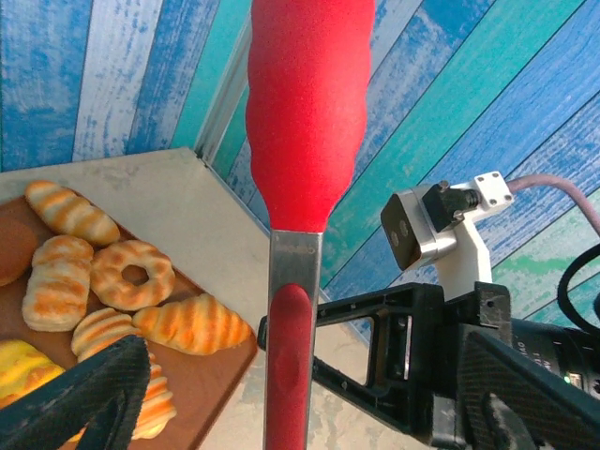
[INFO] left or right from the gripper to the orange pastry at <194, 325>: Left.
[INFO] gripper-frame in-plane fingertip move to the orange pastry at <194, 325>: Left: 13 cm and down: 24 cm.
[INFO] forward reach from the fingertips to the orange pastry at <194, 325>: 27 cm.
